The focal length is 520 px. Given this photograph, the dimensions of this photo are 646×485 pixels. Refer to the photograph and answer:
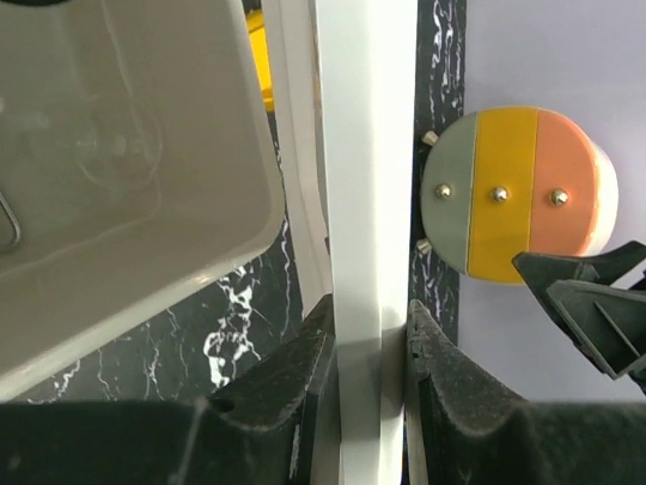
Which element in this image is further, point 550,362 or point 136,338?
point 550,362

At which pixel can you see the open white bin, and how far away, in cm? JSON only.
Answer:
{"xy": [243, 177], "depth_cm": 32.4}

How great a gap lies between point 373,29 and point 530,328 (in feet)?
2.84

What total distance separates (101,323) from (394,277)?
0.595 ft

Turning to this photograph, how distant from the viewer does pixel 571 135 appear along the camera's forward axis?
0.59 meters

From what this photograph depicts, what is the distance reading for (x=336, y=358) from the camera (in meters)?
0.09

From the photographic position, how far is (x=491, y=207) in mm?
651

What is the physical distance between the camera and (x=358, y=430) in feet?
0.38

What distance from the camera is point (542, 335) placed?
83.9 cm

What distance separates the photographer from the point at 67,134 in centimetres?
36.1

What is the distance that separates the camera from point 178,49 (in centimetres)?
31.6

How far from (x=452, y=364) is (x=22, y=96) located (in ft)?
1.14

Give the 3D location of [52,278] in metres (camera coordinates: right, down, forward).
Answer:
(-0.148, 0.020, 0.303)

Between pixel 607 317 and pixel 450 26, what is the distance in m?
0.59

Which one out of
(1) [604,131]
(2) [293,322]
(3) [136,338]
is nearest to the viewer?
(3) [136,338]

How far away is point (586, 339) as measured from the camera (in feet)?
1.13

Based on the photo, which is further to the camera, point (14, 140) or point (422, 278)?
point (422, 278)

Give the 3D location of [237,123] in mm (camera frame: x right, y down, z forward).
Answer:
(-49, -70, 310)
